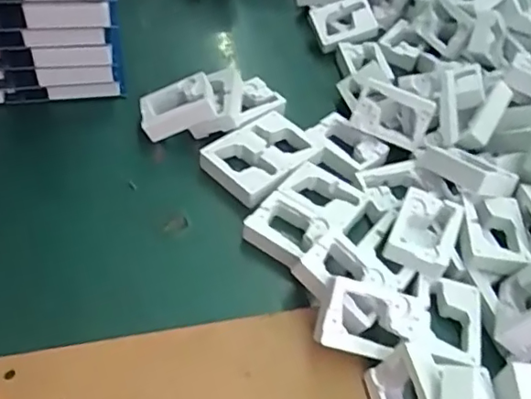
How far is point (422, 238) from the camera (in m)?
0.36
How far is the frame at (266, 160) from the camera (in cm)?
42.9
